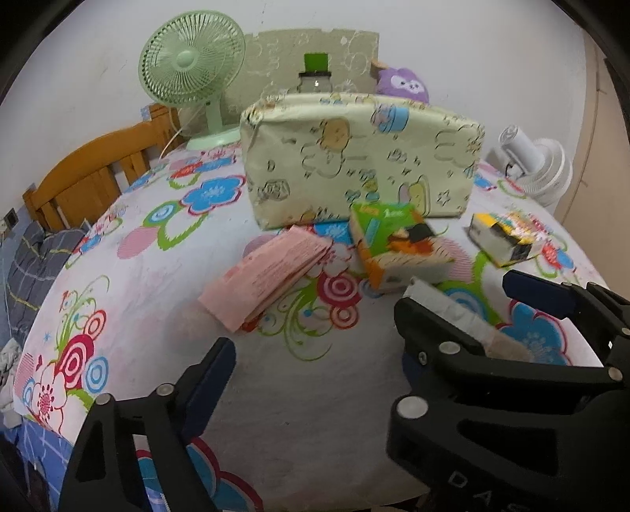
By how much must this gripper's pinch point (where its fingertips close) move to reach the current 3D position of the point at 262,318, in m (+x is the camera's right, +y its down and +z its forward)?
(-0.032, -0.010, 0.008)

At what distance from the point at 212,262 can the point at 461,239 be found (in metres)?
0.21

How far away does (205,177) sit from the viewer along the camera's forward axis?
0.981ft

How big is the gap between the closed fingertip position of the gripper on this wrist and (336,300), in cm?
2.8

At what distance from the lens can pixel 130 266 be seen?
17.6 centimetres

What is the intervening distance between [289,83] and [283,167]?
0.55 meters

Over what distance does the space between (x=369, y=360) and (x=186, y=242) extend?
0.18m

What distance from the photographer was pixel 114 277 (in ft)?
0.55

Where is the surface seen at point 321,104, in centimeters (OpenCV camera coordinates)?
(0.2, -10.9, 12.7)

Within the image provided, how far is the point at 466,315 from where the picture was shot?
11.4 centimetres

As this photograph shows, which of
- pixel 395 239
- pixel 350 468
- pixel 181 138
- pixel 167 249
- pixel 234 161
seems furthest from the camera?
pixel 181 138

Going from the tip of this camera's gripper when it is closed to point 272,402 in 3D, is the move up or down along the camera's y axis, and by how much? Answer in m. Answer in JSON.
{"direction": "down", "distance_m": 0.027}

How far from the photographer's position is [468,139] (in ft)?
0.48

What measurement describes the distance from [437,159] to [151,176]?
1.501 ft

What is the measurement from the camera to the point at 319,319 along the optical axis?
5.41 inches

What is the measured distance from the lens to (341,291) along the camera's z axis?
0.15 meters

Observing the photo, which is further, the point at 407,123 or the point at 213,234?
the point at 213,234

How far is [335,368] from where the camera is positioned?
0.12m

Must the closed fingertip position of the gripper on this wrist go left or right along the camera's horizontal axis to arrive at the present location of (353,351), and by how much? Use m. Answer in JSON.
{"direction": "right", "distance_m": 0.019}

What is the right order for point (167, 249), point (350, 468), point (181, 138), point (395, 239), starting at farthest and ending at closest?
point (181, 138)
point (167, 249)
point (395, 239)
point (350, 468)

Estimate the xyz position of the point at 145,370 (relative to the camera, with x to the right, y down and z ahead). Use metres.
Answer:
(-0.104, 0.057, 0.111)

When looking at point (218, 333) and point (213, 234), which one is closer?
point (218, 333)

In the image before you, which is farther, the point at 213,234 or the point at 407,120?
the point at 213,234

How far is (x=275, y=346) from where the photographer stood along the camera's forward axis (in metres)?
0.13

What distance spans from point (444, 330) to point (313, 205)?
0.14 m

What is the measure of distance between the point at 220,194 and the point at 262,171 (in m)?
0.13

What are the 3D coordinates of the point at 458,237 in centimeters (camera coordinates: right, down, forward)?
(12.6, -3.3, 18.8)
